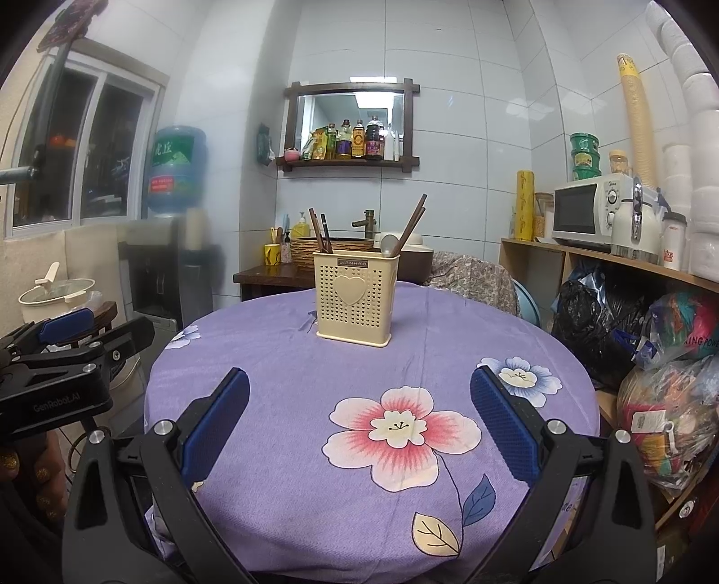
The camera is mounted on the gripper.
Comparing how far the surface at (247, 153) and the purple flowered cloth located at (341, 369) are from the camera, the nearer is the purple flowered cloth located at (341, 369).
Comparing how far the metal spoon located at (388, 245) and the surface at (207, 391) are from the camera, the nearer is the surface at (207, 391).
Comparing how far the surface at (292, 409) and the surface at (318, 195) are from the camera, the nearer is the surface at (292, 409).
